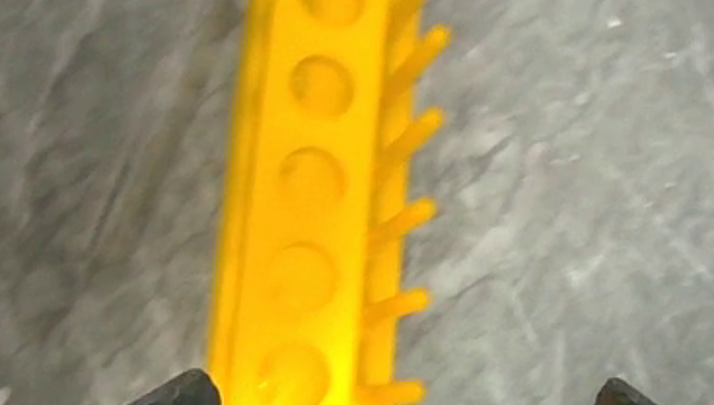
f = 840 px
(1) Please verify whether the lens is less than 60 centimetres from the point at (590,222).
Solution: yes
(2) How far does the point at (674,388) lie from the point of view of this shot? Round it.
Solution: roughly 39 centimetres
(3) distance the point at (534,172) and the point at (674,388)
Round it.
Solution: roughly 13 centimetres
